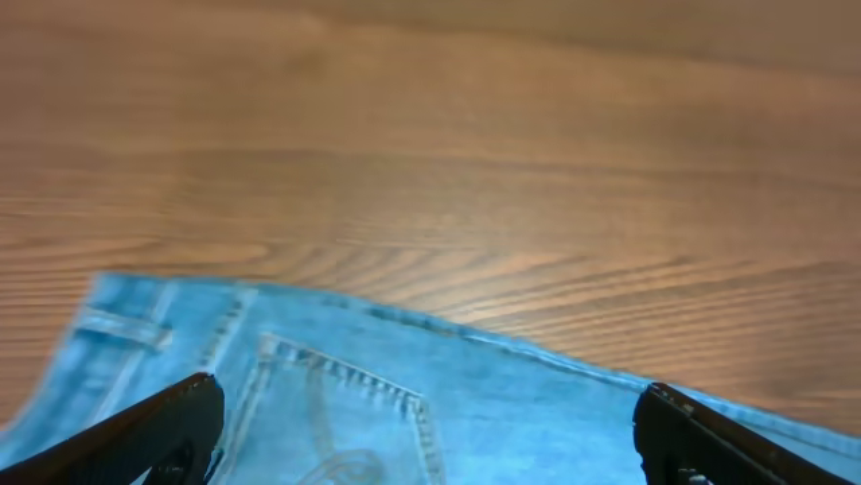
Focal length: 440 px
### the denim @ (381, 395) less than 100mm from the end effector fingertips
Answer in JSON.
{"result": false}

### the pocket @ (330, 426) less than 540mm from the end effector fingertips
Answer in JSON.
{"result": true}

